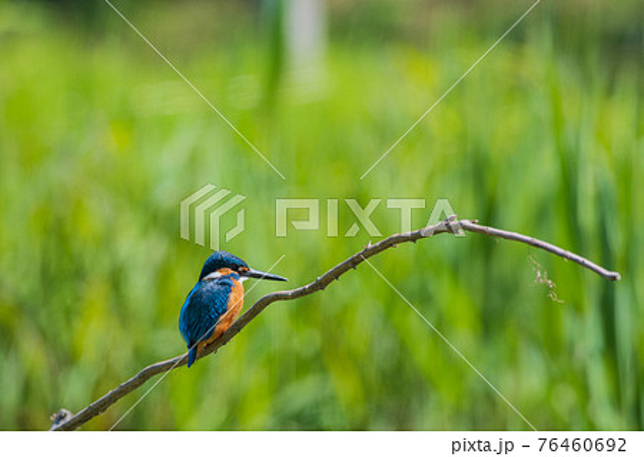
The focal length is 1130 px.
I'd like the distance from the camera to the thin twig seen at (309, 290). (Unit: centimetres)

104.5 centimetres or so.

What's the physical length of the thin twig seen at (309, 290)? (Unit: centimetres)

About 52.9 centimetres.

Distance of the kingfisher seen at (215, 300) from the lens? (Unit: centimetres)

Roughly 122.6 centimetres from the viewpoint.

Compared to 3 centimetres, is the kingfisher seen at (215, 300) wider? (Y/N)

Y.

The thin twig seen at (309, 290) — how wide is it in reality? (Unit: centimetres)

Roughly 0.8 centimetres.

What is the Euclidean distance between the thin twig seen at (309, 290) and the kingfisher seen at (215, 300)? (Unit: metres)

Best guess: 0.210 metres.

